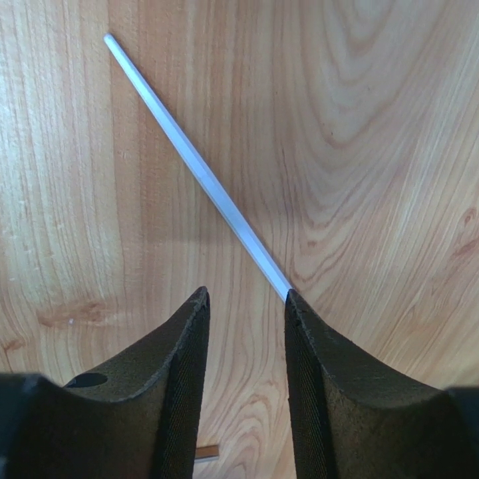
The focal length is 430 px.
Give the along-axis distance from the fingertip plane to the thin white stick. Tell me briefly.
Something like 29 mm.
Is the thin white stick to your left, gripper-wise? Reply YES or NO.
YES.
